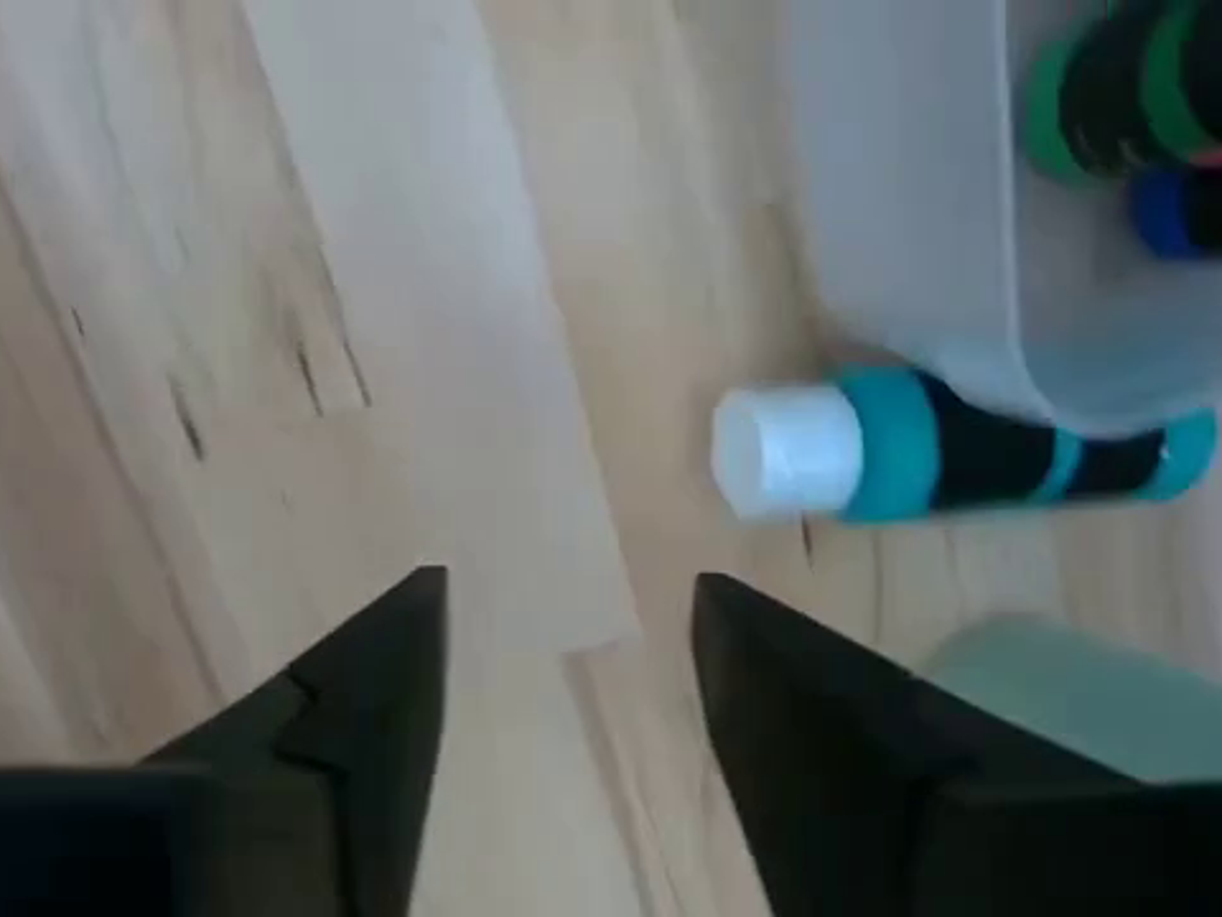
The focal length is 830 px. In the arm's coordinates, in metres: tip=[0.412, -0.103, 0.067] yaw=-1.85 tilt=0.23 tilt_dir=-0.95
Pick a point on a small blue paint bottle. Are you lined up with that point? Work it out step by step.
Small blue paint bottle: pixel (866, 447)
Going straight down, the gripper lands at: (492, 484)
Error right in the image ≈ 0.073 m
Error up in the image ≈ 0.011 m
Image right, in the arm's axes = (cos(yaw), sin(yaw)) = (cos(-1.85), sin(-1.85)) = (-0.276, -0.961)
Image up, in the arm's axes = (-sin(yaw), cos(yaw)) = (0.961, -0.276)
Move = error right · image right + error up · image up = 0.073 · (-0.276, -0.961) + 0.011 · (0.961, -0.276) = (-0.010, -0.073) m
Target = tip + move = (0.412, -0.103) + (-0.010, -0.073) = (0.402, -0.176) m
Distance to move = √((-0.010)² + (-0.073)²) = 0.074 m
Lined up (within 0.02 m)? 0.074 ≥ 0.02, so no
